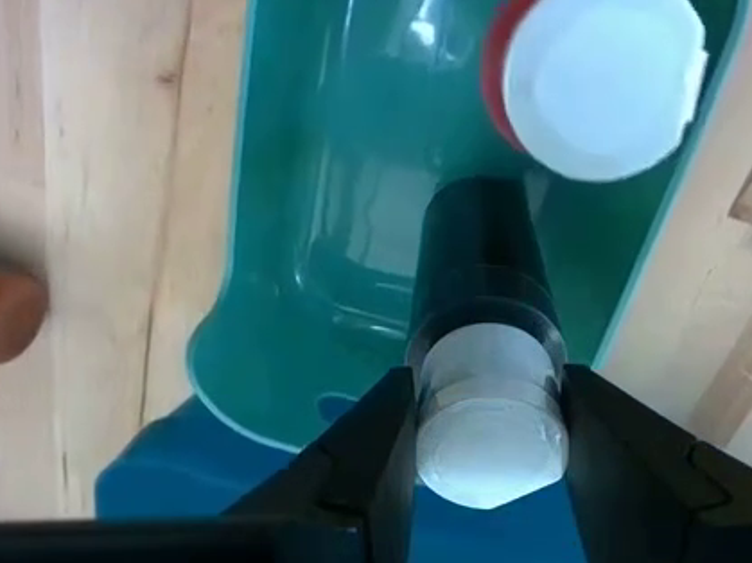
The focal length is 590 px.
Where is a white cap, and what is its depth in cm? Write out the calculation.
Location: (603, 65)
Edge pixels: (503, 81), (700, 81)
Apparent span = 700 − 503 = 197 px
Actual span ≈ 2.6 cm
Depth = focal length × actual span ÷ apparent span = 590 × 2.6 ÷ 197 = 7.8 cm
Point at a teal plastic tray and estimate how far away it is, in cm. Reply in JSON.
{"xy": [365, 128], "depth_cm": 18.0}
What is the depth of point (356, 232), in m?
0.195
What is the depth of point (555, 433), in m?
0.094
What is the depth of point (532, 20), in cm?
7.4
